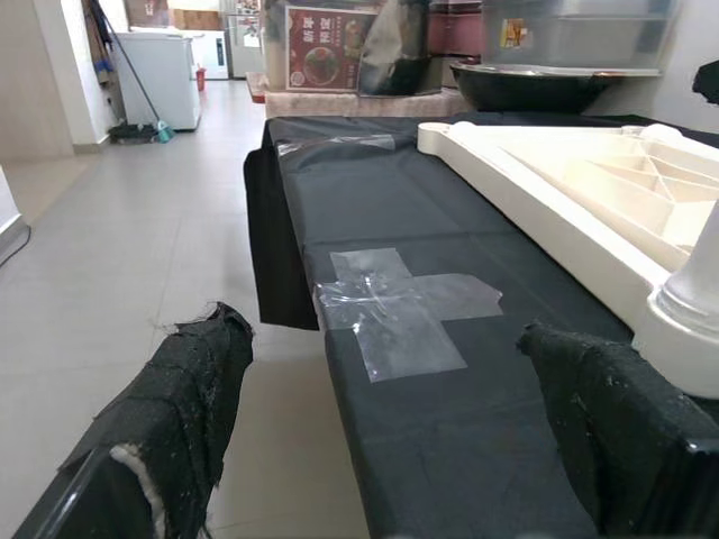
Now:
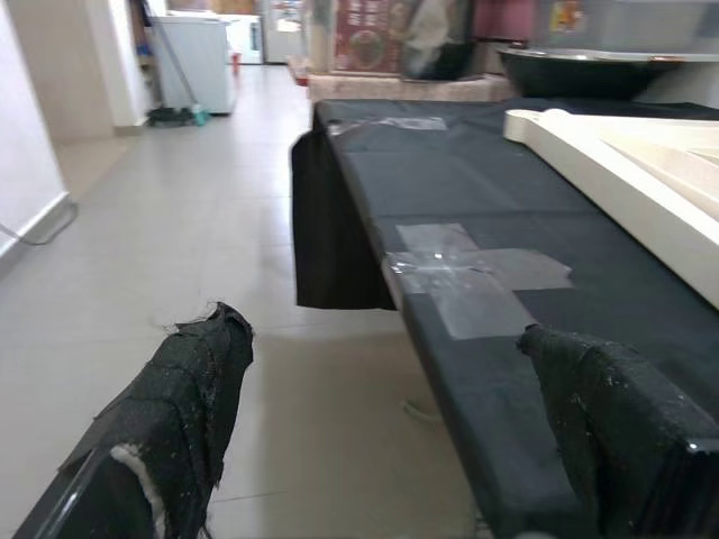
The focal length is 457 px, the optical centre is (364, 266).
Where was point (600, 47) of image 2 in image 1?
[547, 63]
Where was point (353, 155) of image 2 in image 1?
[297, 176]
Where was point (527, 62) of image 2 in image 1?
[477, 77]
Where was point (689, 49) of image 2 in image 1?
[630, 65]
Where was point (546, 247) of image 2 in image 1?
[481, 271]
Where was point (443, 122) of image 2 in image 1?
[391, 139]
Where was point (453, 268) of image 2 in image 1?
[382, 299]
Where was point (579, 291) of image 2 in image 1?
[509, 319]
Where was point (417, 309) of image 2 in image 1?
[338, 347]
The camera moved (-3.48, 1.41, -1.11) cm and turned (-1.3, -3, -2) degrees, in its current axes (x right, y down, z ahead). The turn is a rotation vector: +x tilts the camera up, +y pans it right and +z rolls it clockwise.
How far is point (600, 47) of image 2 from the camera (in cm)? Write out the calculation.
Same point in image 1: (547, 63)
Lens distortion: small
Without the rotation = (547, 63) rotated by (1.3, 3, 2) degrees = (585, 53)
Shift in x = 585 - 600 = -15 px
Pixels from centre = 585 - 364 = 221 px
Depth = (focal length * move right - pixels from centre * move ahead) / shift = (457 * (-3.48) - 221 * (-1.11)) / (-15) = (-1590.36 - (-245.31)) / (-15) = -1345.05 / (-15) = 89.7 cm
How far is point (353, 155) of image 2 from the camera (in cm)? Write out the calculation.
Same point in image 1: (297, 176)
Lens distortion: small
Without the rotation = (297, 176) rotated by (1.3, 3, 2) degrees = (324, 164)
Shift in x = 324 - 353 = -29 px
Pixels from centre = 324 - 364 = -40 px
Depth = (focal length * move right - pixels from centre * move ahead) / shift = (457 * (-3.48) - (-40) * (-1.11)) / (-29) = (-1590.36 - 44.4) / (-29) = -1634.76 / (-29) = 56.4 cm
